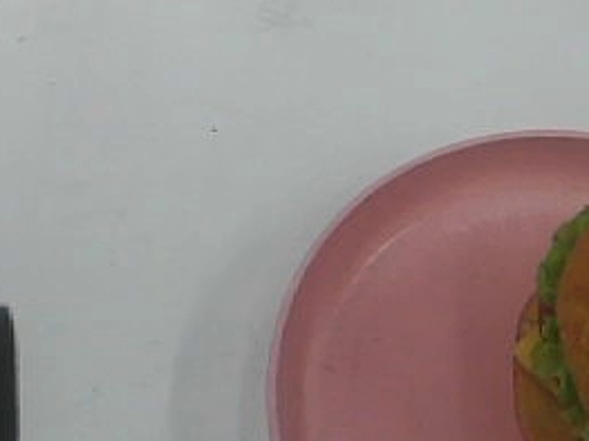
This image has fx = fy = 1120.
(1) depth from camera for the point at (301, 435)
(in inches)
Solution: 14.9 inches
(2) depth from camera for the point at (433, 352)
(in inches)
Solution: 15.6 inches
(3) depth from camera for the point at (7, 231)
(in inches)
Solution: 17.0 inches
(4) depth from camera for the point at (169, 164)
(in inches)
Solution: 17.6 inches
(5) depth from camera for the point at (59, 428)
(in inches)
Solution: 15.2 inches
